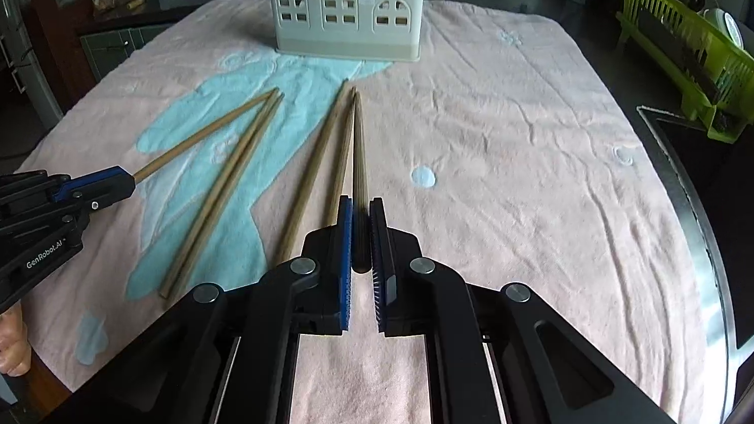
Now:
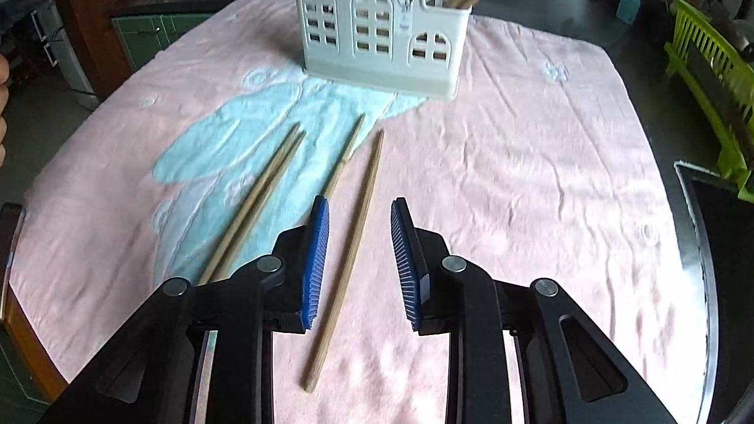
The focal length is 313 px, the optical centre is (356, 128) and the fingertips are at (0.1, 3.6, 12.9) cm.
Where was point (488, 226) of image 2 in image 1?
[466, 153]
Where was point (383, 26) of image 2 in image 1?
out of view
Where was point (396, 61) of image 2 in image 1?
[362, 30]
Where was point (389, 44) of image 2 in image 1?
[355, 14]
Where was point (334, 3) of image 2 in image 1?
out of view
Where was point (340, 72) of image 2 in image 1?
[311, 47]
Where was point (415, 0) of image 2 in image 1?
out of view
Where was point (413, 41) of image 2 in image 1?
[376, 9]
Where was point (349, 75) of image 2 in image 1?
[320, 49]
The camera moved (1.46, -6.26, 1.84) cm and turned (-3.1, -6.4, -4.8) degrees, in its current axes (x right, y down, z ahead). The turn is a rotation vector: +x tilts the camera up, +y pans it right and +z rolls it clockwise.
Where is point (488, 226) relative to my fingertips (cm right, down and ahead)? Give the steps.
Same point in image 1: (466, 153)
Lens distortion: too large to triangulate
Depth by eye ≈ 22.9 cm
Right of the camera ≈ 10.8 cm
Down from the camera ≈ 8.0 cm
Offset = (right, down, depth) - fingertips = (10.8, 8.0, 22.9) - (0.1, 3.6, 12.9) = (10.7, 4.4, 10.0) cm
Between the fingers? no
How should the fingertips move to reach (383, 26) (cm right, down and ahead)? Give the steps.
Same point in image 1: out of view, so can't triangulate
Depth by eye ≈ 31.0 cm
Right of the camera ≈ 2.8 cm
Down from the camera ≈ -10.6 cm
Offset = (right, down, depth) - fingertips = (2.8, -10.6, 31.0) - (0.1, 3.6, 12.9) = (2.7, -14.2, 18.1) cm
Between the fingers? no
